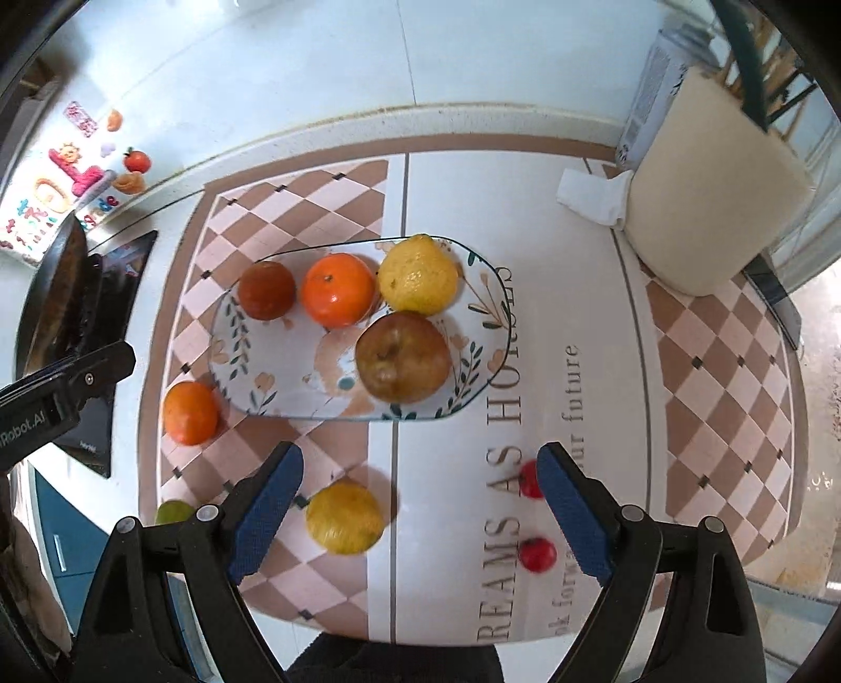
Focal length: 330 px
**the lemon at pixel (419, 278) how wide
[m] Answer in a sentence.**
In reality, the lemon at pixel (419, 278) is 0.055 m wide.

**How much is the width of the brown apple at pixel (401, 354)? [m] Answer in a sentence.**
A gripper closing on the brown apple at pixel (401, 354) needs an opening of about 0.061 m.

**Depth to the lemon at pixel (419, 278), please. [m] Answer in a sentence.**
The distance from the camera to the lemon at pixel (419, 278) is 0.222 m.

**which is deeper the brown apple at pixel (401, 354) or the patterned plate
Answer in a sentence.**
Between the brown apple at pixel (401, 354) and the patterned plate, the greater distance from the camera belongs to the patterned plate.

